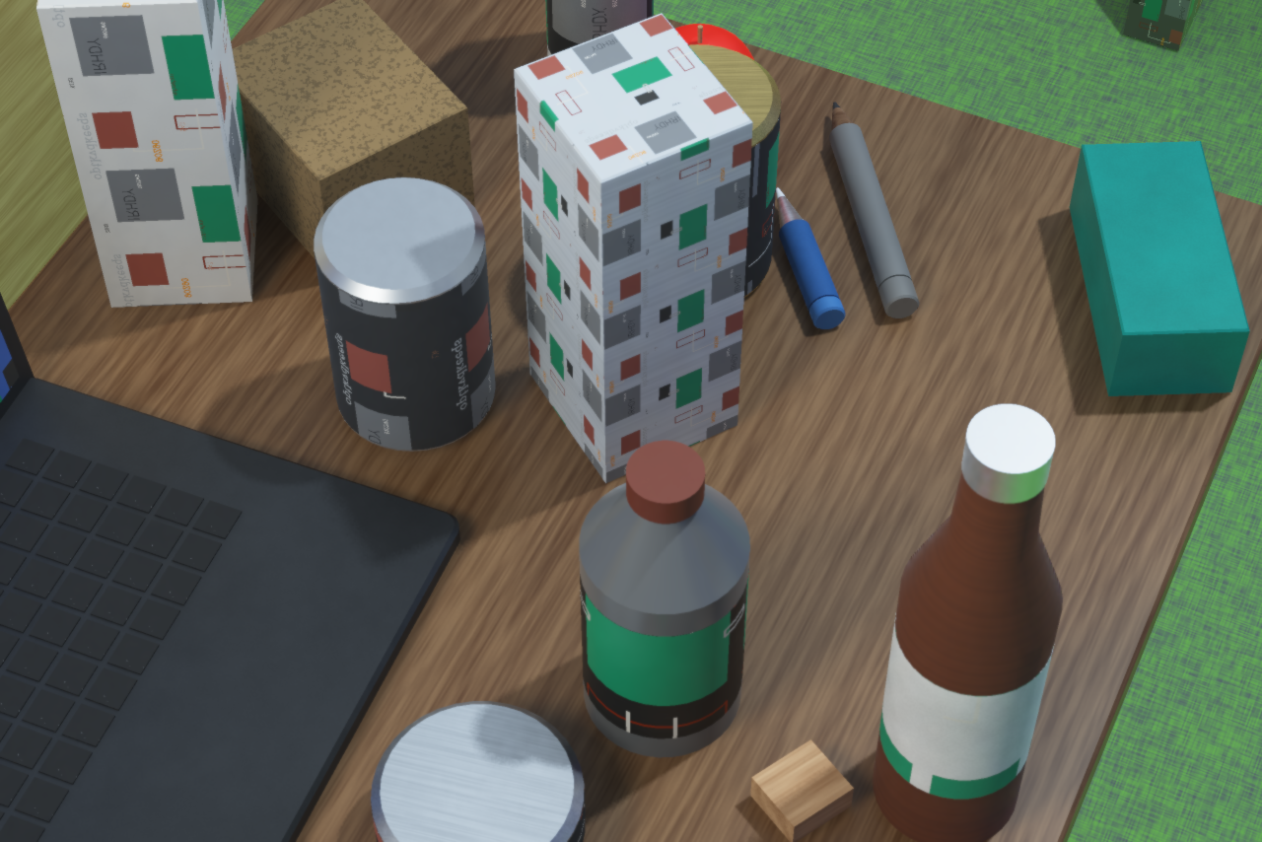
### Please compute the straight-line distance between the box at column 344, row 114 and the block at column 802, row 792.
395 millimetres.

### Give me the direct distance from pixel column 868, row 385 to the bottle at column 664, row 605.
247 millimetres.

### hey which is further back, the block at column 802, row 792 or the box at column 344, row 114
The box.

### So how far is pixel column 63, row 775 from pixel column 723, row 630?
278 millimetres.

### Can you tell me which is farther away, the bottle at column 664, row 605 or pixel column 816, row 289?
Pixel column 816, row 289.

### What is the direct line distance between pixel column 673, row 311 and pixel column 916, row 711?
214 millimetres.

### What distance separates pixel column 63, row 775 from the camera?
1013 millimetres.

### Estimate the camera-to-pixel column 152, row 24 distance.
1050 millimetres.

